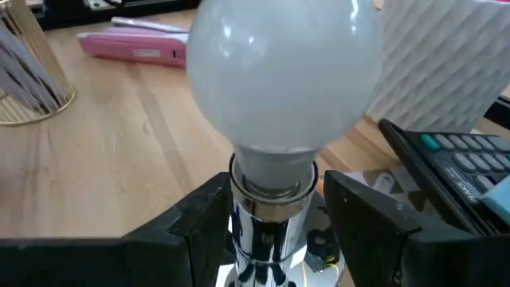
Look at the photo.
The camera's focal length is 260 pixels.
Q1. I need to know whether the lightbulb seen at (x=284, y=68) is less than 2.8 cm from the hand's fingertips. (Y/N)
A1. N

